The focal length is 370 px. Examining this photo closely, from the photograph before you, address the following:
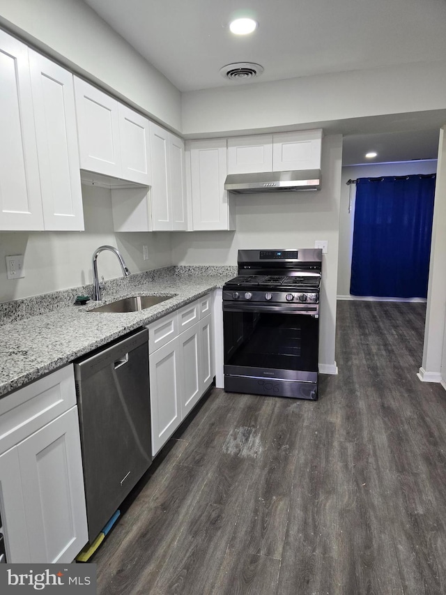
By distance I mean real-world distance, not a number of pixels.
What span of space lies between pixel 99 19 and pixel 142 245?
1603mm

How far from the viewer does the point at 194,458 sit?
218cm

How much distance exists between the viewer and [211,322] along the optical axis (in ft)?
9.84

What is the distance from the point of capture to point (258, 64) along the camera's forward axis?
2543mm

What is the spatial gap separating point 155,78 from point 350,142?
2953mm

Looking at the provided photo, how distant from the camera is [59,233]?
2178 millimetres

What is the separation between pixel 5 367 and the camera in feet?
3.86

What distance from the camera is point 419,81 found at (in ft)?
8.32

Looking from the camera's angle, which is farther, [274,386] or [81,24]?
[274,386]

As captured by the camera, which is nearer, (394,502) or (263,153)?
(394,502)

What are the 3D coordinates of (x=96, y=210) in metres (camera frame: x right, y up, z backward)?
(-0.87, 0.60, -2.52)

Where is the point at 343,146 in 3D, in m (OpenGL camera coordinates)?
(1.60, 1.99, -4.84)

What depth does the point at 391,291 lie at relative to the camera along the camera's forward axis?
649cm

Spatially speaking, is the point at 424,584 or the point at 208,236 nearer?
the point at 424,584

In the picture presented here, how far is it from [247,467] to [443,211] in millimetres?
2529

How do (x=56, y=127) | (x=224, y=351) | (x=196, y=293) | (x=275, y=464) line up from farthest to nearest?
(x=224, y=351)
(x=196, y=293)
(x=275, y=464)
(x=56, y=127)

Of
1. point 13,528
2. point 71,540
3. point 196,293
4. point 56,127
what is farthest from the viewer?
point 196,293

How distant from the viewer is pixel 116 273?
2.74 m

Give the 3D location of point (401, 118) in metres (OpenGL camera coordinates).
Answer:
(1.33, 1.34, -2.73)

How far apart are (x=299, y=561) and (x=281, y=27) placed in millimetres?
2682

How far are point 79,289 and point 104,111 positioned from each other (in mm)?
1052

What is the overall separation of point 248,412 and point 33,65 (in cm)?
241

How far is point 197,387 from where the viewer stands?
8.86 feet
